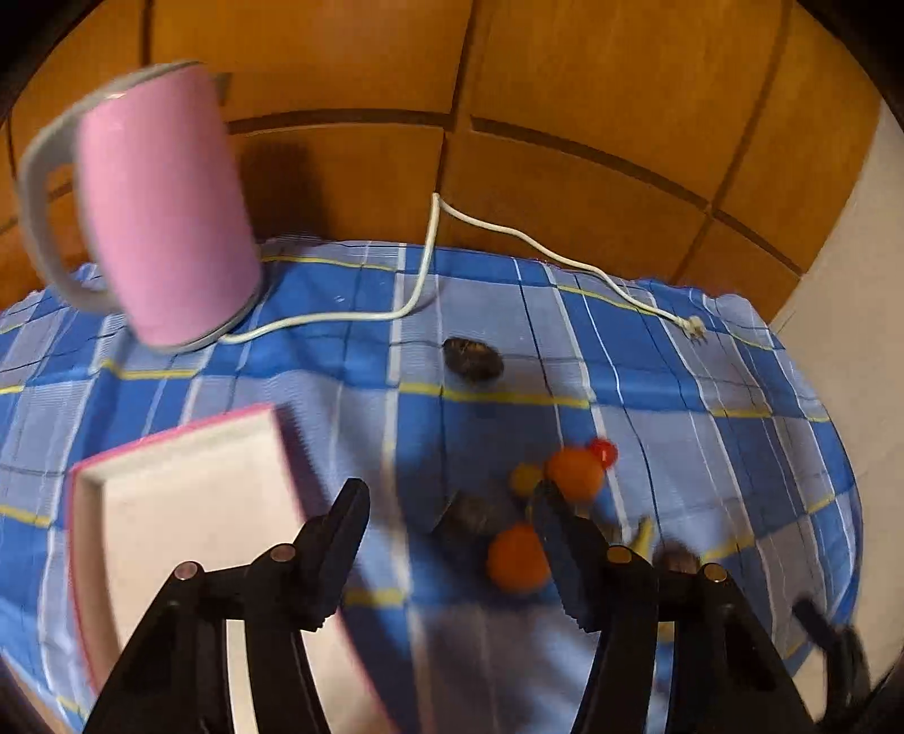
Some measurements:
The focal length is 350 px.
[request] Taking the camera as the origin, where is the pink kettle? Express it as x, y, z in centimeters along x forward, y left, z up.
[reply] [18.5, 20.3, 9.9]
